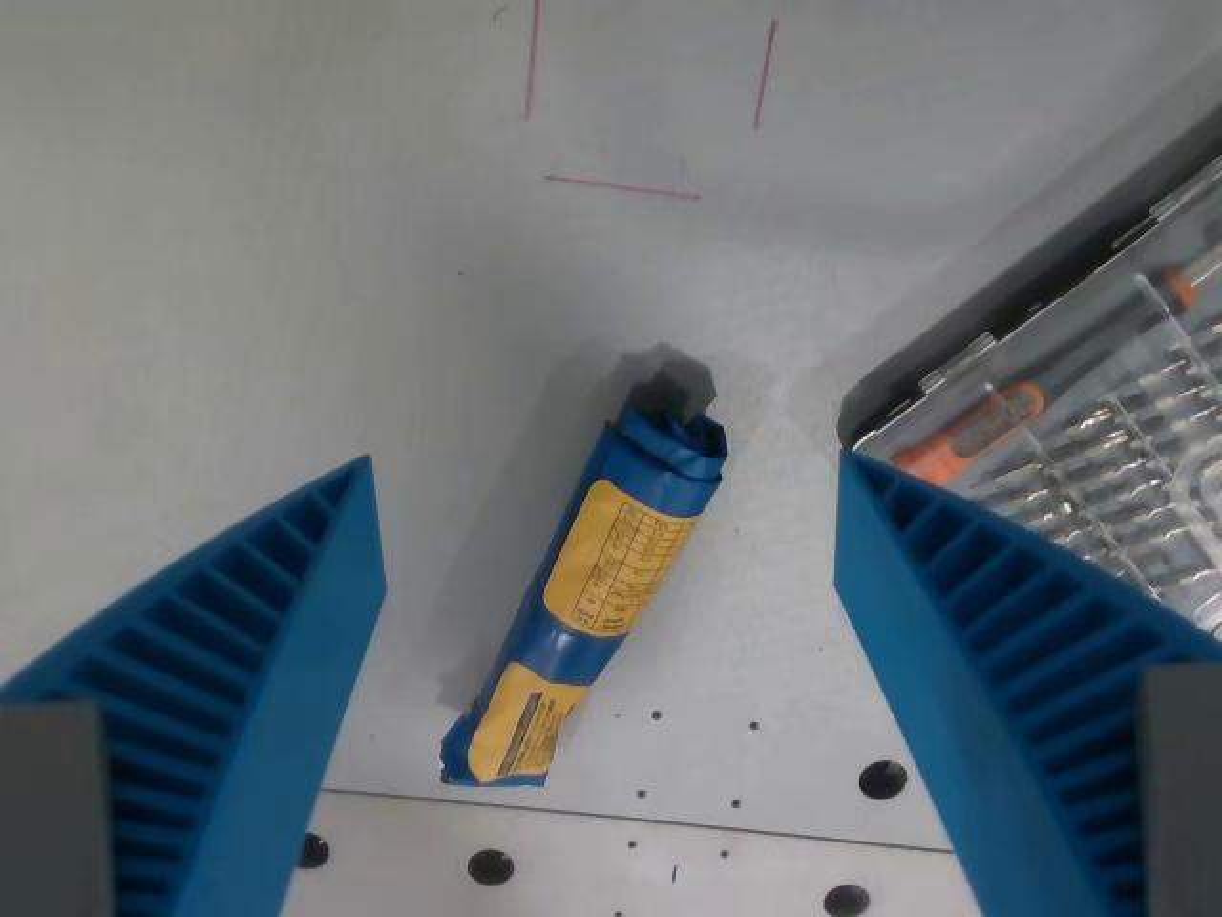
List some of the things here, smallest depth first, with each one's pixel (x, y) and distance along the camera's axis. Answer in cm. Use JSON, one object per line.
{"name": "metal drill bit", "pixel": [1163, 423], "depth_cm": 35.0}
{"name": "orange screwdriver", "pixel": [949, 453], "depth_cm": 35.2}
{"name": "metal drill bit", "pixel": [1180, 577], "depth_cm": 36.8}

